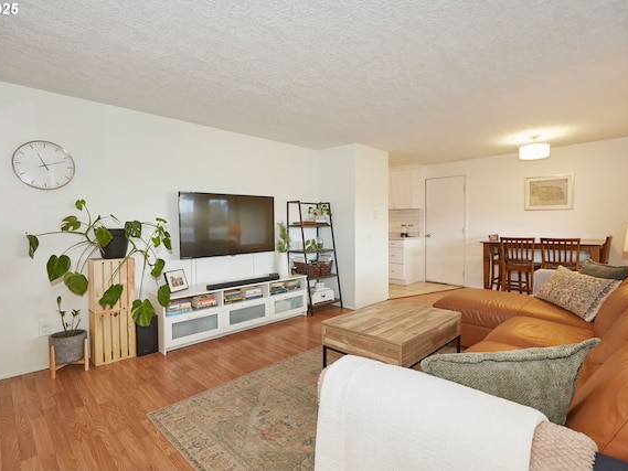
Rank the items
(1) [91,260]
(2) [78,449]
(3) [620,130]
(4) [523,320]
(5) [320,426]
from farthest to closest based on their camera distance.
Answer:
1. (3) [620,130]
2. (1) [91,260]
3. (4) [523,320]
4. (2) [78,449]
5. (5) [320,426]

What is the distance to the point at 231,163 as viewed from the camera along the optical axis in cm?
392

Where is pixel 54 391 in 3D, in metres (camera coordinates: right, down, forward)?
(-1.84, 1.11, 2.37)

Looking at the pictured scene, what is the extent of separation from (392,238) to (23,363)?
5271 mm

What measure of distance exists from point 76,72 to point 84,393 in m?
2.26

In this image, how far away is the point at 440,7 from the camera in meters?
1.62

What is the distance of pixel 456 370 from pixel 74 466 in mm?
1898

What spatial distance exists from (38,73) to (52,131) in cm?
51

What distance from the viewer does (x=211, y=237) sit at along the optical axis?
355 cm

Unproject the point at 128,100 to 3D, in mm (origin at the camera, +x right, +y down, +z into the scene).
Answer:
(-1620, -1179, 2909)

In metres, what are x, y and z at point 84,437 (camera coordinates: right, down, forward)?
(-1.28, 1.13, 1.86)

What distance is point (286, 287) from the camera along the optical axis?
4.06 m

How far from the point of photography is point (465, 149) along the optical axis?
488 cm

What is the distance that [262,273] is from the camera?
424 centimetres

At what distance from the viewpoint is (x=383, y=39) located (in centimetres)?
191

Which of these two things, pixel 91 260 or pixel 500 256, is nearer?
pixel 91 260

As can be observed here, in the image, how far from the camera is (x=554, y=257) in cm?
436

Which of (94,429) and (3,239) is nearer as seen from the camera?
(94,429)

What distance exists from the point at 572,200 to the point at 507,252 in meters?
1.23

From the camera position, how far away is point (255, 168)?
13.7 feet

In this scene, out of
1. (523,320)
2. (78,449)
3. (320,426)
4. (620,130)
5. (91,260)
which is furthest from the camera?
(620,130)

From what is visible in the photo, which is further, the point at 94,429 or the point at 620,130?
the point at 620,130

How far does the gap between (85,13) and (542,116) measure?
12.7 feet
